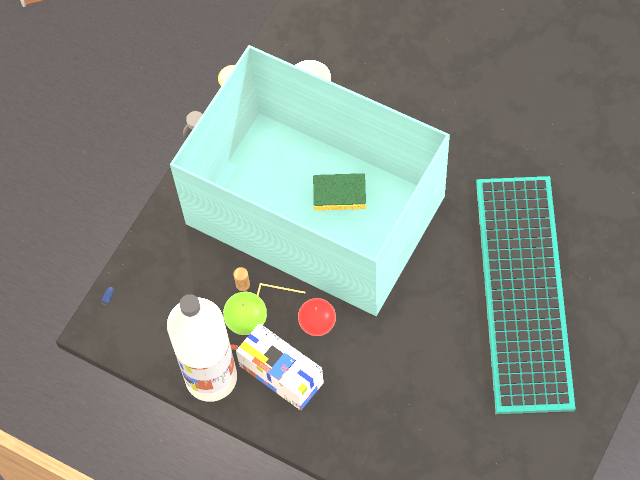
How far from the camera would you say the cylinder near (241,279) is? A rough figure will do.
The camera's distance to the cylinder near (241,279) comes out to 8ft.
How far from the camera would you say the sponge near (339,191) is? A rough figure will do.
The camera's distance to the sponge near (339,191) comes out to 9ft.
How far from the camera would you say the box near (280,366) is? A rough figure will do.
The camera's distance to the box near (280,366) comes out to 8ft.
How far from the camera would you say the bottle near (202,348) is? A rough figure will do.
The camera's distance to the bottle near (202,348) comes out to 7ft.
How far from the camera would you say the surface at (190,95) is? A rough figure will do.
The camera's distance to the surface at (190,95) comes out to 12ft.
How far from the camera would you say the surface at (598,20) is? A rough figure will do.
The camera's distance to the surface at (598,20) comes out to 9ft.
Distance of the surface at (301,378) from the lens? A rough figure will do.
The surface at (301,378) is at a depth of 8ft.
